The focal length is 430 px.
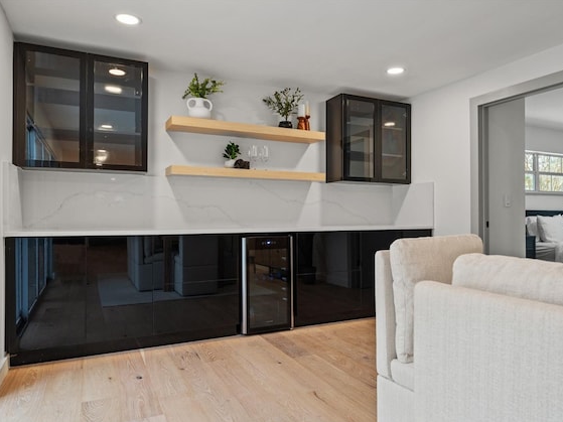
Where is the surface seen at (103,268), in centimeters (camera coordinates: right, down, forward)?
(-124, 40, 302)

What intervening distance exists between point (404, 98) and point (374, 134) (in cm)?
67

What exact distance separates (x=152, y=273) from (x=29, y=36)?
1894mm

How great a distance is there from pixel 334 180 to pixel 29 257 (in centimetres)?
273

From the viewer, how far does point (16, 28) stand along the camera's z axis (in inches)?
116

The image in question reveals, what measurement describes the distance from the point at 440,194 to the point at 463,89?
102cm

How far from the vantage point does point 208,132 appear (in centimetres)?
389

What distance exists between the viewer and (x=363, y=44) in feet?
10.5

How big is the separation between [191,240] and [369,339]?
159cm

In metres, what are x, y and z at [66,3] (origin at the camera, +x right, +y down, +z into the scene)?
(-1.28, -1.24, 2.60)

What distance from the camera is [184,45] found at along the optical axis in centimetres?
324

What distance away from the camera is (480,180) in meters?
3.84

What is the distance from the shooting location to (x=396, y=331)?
164 cm

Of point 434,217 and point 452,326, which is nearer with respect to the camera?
point 452,326

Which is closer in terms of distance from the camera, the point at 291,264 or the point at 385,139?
the point at 291,264

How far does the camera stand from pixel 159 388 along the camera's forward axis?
96.7 inches

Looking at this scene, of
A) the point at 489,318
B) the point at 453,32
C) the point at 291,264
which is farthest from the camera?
the point at 291,264

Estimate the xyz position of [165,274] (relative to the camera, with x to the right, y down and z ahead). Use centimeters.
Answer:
(-86, 47, 321)

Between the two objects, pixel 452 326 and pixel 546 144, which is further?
pixel 546 144

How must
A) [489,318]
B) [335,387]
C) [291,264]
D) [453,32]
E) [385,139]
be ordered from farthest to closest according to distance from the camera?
[385,139] > [291,264] > [453,32] > [335,387] > [489,318]

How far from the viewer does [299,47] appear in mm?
3255

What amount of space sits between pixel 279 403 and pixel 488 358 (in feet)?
4.59

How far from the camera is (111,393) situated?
2398mm
